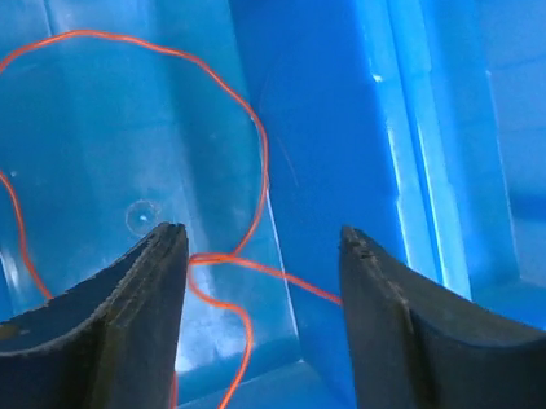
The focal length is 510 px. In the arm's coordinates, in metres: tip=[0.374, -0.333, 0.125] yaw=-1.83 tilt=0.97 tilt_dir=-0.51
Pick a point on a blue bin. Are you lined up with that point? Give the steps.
Blue bin: pixel (448, 38)
Going straight down, the gripper lands at: (191, 225)
Error right in the picture ≈ 0.147 m
Error up in the picture ≈ 0.106 m
Picture right, in the arm's axes = (cos(yaw), sin(yaw)) = (cos(-1.83), sin(-1.83)) = (-0.256, -0.967)
Picture up, in the arm's axes = (-sin(yaw), cos(yaw)) = (0.967, -0.256)
Move = error right × picture right + error up × picture up = 0.147 × (-0.256, -0.967) + 0.106 × (0.967, -0.256) = (0.065, -0.169) m
New position = tip + move = (0.374, -0.333) + (0.065, -0.169) = (0.439, -0.502) m
Length of the move = √(0.065² + (-0.169)²) = 0.181 m
Lined up (within 0.02 m)? 0.181 ≥ 0.02, so no
